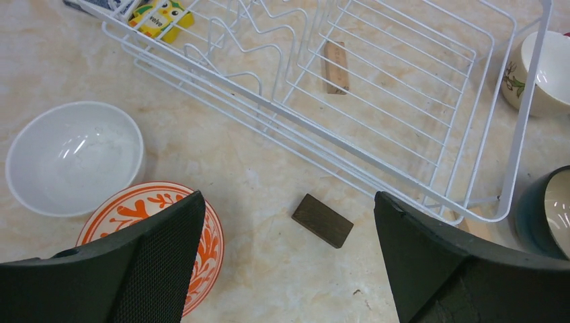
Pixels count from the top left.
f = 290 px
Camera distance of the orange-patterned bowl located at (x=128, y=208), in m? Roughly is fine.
Around 0.25 meters.
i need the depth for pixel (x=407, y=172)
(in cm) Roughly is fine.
Around 35 centimeters.
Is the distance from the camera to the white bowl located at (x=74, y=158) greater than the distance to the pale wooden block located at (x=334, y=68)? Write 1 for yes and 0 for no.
0
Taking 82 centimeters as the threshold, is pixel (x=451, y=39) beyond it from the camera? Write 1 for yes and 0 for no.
0
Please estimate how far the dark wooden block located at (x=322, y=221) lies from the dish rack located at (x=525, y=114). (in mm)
Around 212 millimeters.
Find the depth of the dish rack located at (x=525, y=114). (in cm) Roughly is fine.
Around 26 centimeters.
